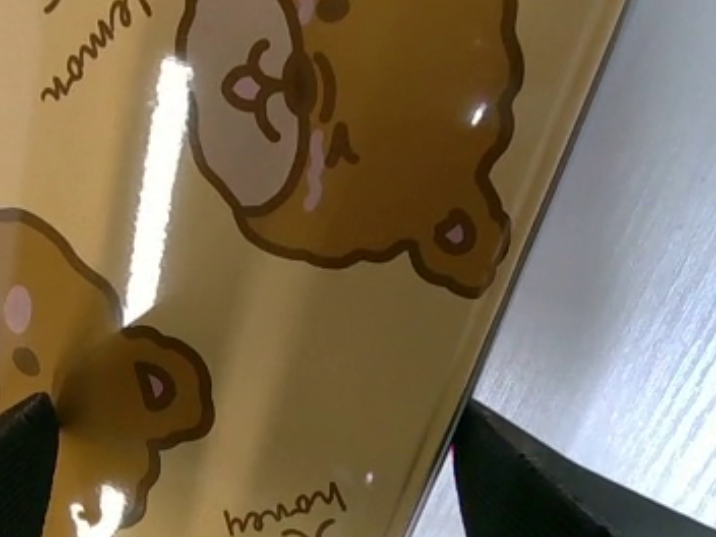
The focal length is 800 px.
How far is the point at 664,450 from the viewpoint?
0.179 meters

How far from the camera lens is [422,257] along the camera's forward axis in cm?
11.6

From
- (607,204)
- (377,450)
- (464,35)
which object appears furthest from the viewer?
(607,204)

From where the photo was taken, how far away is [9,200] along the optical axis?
131 millimetres

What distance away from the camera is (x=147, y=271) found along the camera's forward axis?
0.126m

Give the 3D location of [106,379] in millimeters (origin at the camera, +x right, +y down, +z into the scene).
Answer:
(-44, 19, 134)

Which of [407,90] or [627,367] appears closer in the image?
[407,90]

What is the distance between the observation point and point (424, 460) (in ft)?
0.414

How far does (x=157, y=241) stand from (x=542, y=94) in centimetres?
6.1

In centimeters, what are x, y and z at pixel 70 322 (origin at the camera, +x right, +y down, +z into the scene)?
(-5.0, 0.9, 13.4)

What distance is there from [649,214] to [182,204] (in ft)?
0.315

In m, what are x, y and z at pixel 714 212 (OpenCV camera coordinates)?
(0.069, -0.011, 0.163)

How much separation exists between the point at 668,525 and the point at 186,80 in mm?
85

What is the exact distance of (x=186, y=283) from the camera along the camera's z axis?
0.125 m

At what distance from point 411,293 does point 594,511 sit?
0.039m

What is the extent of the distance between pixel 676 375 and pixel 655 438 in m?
0.015

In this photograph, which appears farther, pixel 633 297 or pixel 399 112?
pixel 633 297

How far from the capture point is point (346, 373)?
0.123 meters

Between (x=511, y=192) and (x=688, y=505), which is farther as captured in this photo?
(x=688, y=505)

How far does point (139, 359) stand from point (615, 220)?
0.325 feet

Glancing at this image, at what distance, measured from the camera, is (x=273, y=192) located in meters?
0.117

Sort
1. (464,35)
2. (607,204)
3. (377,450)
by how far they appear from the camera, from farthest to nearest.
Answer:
(607,204) → (377,450) → (464,35)

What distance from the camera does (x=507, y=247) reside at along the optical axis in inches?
4.46
